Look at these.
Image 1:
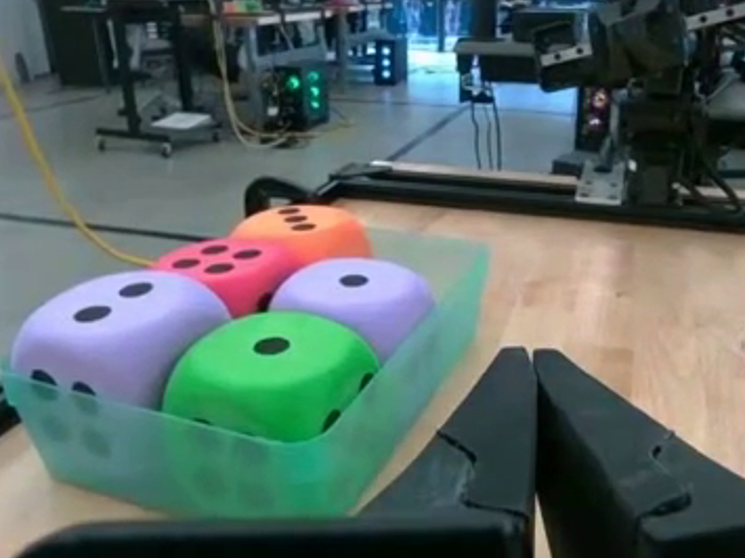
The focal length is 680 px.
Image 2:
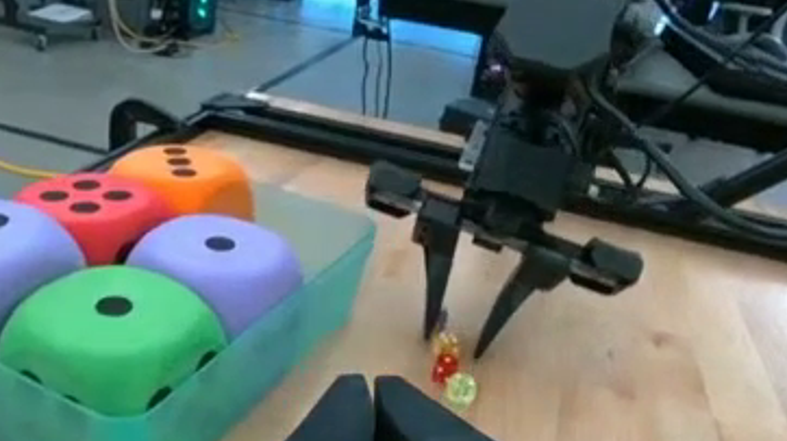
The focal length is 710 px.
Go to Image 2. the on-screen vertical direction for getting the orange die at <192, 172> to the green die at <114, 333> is down
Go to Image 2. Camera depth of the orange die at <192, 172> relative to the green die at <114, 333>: farther.
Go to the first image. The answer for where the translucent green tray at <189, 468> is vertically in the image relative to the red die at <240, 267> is down.
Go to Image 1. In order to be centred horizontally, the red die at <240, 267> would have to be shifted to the right.
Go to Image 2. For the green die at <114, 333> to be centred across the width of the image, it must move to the right.
